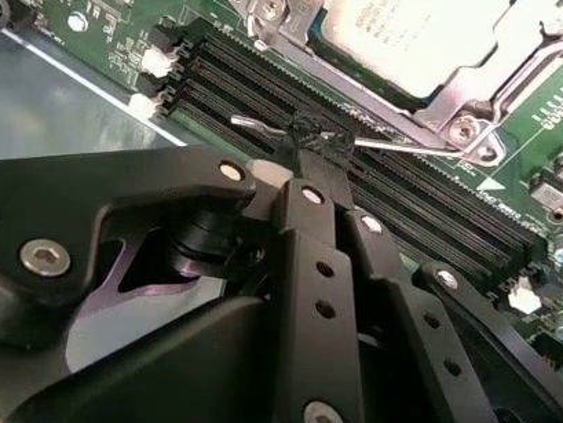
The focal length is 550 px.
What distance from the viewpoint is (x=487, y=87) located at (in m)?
0.155

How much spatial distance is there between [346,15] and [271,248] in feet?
0.273

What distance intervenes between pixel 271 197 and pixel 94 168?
4.3 centimetres

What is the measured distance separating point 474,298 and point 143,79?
4.97 inches

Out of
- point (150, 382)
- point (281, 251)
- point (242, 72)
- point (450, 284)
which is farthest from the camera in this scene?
point (242, 72)

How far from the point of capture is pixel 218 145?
21.0 centimetres

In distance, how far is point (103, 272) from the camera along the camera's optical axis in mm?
94

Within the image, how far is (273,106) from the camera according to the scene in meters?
0.189

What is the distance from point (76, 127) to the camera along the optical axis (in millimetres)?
196

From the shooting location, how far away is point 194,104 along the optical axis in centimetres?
19.9

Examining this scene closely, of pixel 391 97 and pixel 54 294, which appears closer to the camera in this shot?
pixel 54 294

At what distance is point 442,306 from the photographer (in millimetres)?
102

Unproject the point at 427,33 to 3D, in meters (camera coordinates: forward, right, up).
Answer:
(0.150, 0.040, 0.049)

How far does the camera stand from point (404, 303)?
0.314 feet

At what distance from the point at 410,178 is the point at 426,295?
0.094 metres

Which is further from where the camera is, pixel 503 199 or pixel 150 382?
pixel 503 199

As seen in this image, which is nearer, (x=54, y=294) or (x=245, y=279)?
(x=54, y=294)

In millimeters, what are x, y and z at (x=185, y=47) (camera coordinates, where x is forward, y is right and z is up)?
(174, -31, 53)

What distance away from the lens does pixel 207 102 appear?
19.7cm

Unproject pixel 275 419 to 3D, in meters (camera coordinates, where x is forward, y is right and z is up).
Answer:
(0.061, -0.001, -0.023)

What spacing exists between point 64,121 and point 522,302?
0.172 m

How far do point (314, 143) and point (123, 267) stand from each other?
72 millimetres

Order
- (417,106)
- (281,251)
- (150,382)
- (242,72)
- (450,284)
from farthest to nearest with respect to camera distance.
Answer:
(242,72)
(417,106)
(450,284)
(281,251)
(150,382)
